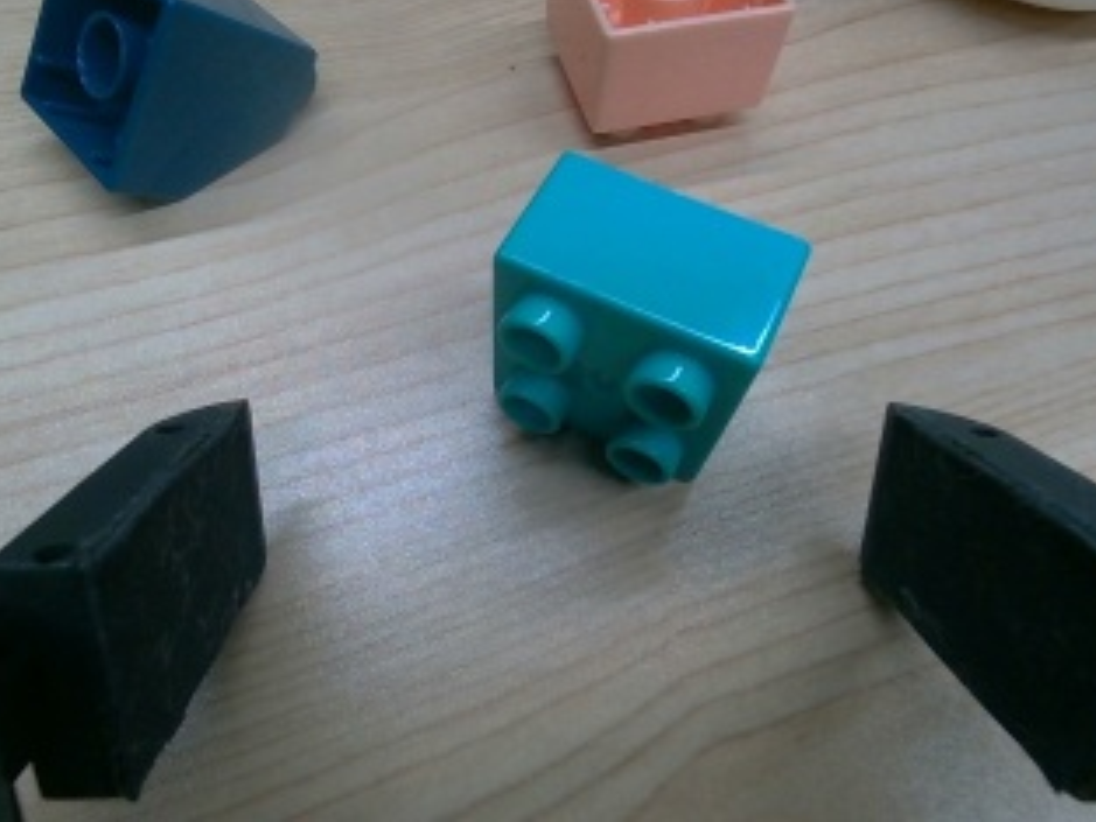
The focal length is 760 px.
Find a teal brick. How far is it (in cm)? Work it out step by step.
Pixel: (649, 313)
Edges: (495, 262), (754, 377)
Apparent span = √((754 - 495)² + (377 - 262)²) = 283 px
Real span ≈ 3.1 cm
Distance = focal length · real span / apparent span = 760 · 3.1 / 283 = 8.3 cm
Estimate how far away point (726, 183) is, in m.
0.134
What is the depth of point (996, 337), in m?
0.119
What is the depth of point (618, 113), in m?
0.130
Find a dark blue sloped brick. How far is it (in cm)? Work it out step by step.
Pixel: (166, 85)
Edges: (22, 94), (309, 94)
Apparent span = 309 - 22 = 287 px
Real span ≈ 4.7 cm
Distance = focal length · real span / apparent span = 760 · 4.7 / 287 = 12.4 cm
